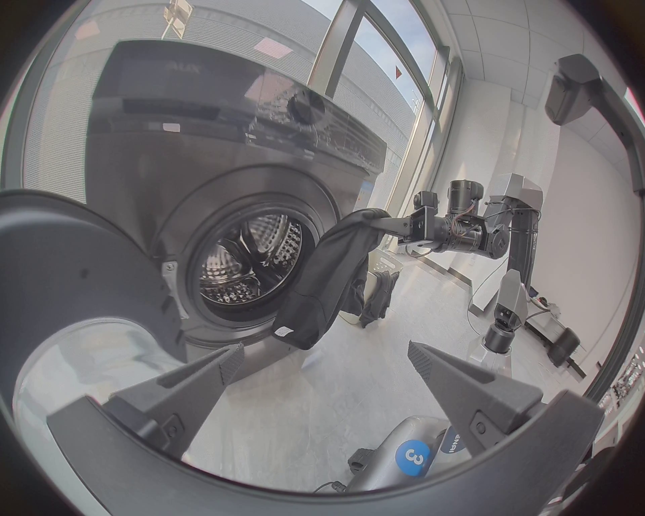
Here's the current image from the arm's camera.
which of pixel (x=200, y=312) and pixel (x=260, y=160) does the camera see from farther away Pixel (x=200, y=312) lies farther out.
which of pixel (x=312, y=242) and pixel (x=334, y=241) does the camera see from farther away Pixel (x=312, y=242) lies farther out.
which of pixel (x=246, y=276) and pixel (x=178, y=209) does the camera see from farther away Pixel (x=246, y=276) lies farther out.
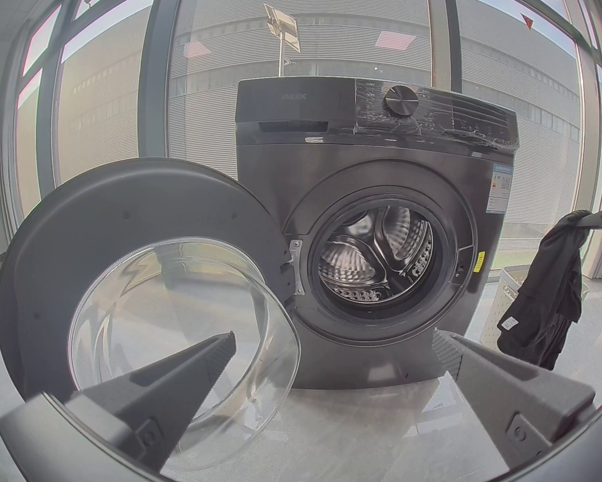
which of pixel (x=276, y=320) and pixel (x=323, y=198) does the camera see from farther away Pixel (x=323, y=198) lies farther out.
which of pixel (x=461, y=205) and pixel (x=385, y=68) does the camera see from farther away Pixel (x=385, y=68) lies farther out.
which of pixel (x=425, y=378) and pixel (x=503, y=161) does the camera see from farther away Pixel (x=425, y=378) lies farther out.
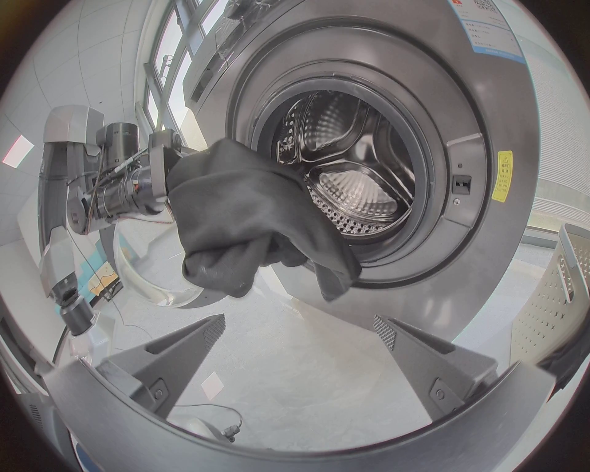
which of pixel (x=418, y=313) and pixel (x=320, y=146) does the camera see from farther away Pixel (x=320, y=146) lies farther out.
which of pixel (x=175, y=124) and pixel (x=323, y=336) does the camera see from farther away Pixel (x=175, y=124) lies farther out.
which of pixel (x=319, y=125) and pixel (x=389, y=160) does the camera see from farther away Pixel (x=319, y=125) lies farther out.
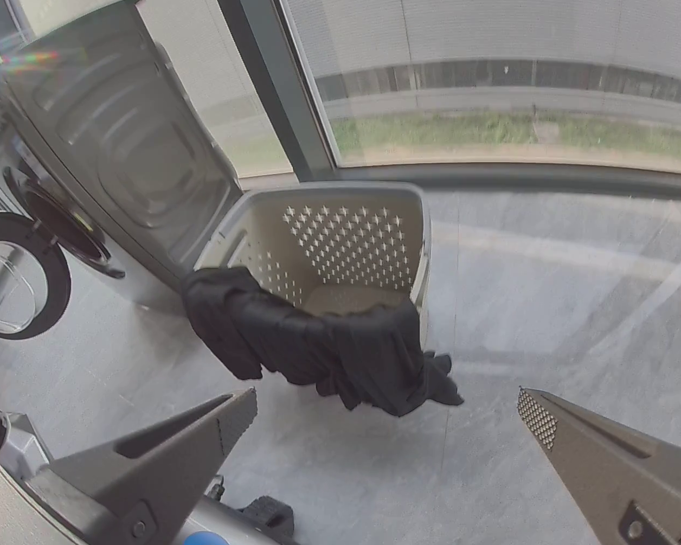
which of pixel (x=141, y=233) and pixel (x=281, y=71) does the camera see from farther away Pixel (x=281, y=71) lies farther out.
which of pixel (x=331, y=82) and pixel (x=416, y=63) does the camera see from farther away Pixel (x=331, y=82) lies farther out.
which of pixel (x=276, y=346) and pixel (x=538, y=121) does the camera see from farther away Pixel (x=538, y=121) lies farther out.
